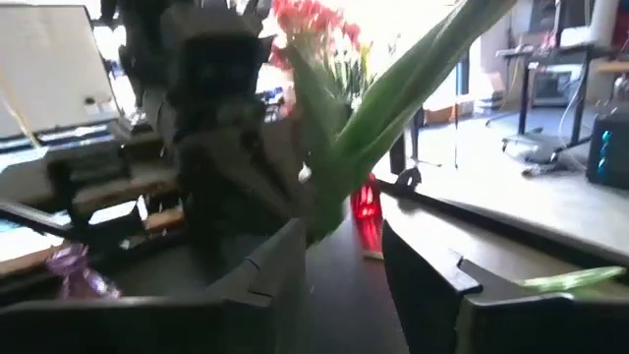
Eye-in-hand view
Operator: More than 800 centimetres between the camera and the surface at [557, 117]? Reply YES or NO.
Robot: NO.
